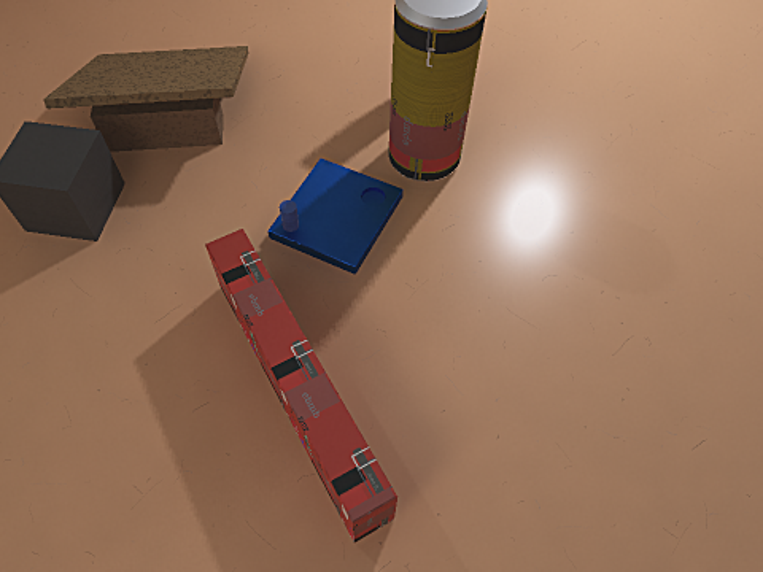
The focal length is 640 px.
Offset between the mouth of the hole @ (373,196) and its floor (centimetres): 0.4
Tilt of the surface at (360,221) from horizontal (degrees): 0
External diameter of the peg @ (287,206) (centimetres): 1.1
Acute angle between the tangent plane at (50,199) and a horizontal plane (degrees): 90
